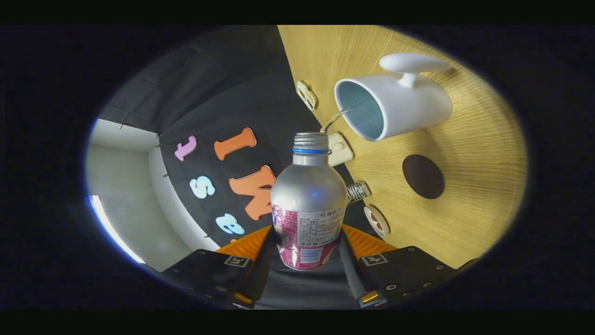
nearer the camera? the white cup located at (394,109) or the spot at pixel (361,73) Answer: The white cup located at (394,109), I think.
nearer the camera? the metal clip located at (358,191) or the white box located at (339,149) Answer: The white box, I think.
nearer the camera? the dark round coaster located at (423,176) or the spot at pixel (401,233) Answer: The dark round coaster located at (423,176), I think.
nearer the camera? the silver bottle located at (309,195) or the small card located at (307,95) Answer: The silver bottle, I think.
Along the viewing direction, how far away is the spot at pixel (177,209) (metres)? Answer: Close to 1.116 metres.
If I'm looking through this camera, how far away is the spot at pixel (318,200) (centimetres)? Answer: Roughly 9.8 centimetres.
